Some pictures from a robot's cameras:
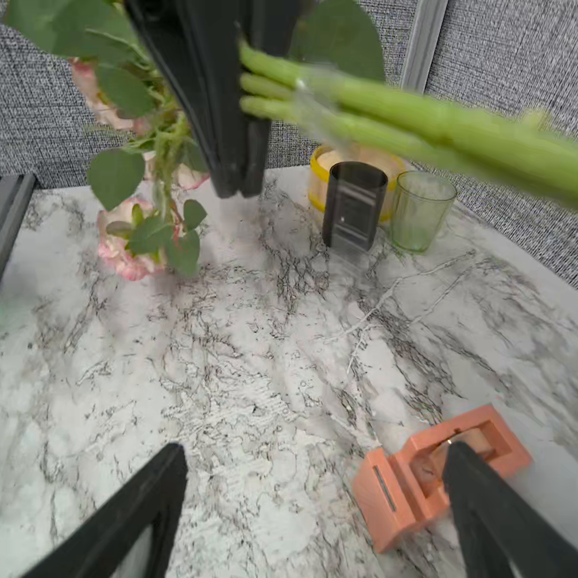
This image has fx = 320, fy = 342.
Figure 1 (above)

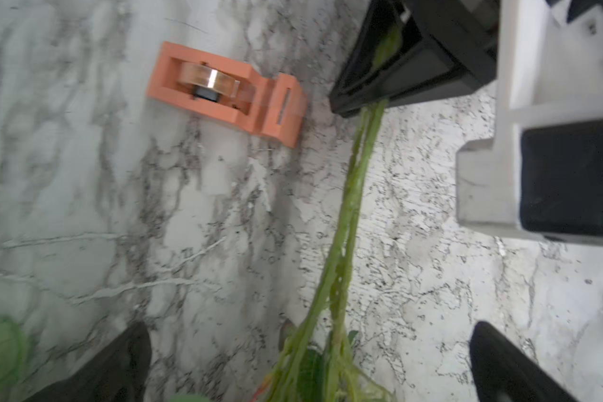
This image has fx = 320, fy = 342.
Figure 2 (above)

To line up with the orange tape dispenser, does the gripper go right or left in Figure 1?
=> Right.
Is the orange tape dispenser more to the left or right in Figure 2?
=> Left.
